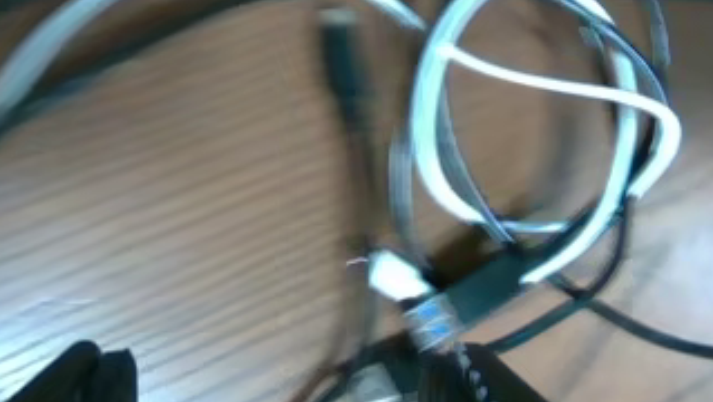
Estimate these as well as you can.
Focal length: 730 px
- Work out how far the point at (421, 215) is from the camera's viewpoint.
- 23.5 centimeters
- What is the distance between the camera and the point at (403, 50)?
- 22.6 centimeters
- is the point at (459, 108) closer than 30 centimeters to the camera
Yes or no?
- yes
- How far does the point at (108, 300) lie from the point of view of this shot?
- 18.1 centimeters
